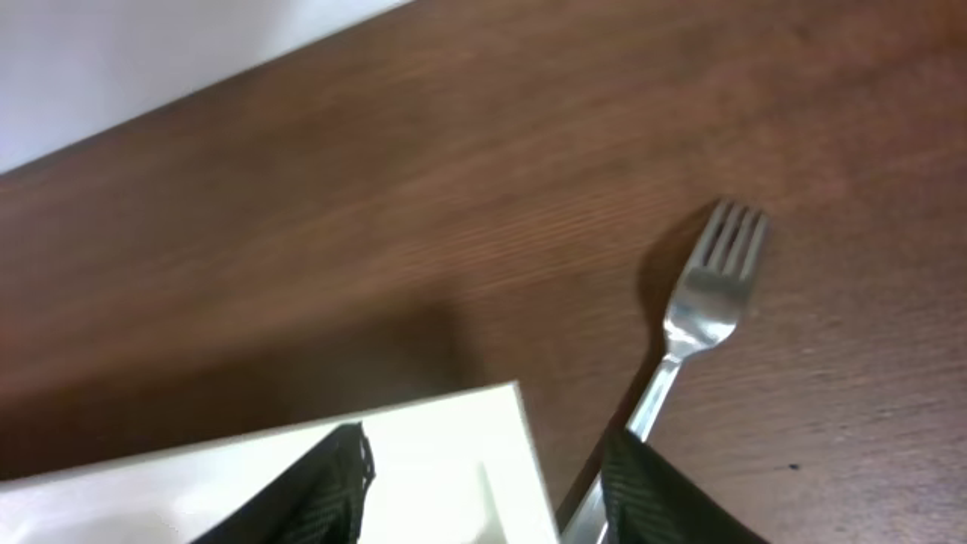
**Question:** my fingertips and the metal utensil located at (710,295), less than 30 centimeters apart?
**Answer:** Yes.

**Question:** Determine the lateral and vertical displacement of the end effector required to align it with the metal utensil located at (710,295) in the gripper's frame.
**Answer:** Right 9.7 centimeters; down 2.4 centimeters.

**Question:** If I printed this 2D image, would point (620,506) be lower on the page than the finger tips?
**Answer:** Yes.

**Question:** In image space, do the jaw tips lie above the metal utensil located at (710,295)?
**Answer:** No.

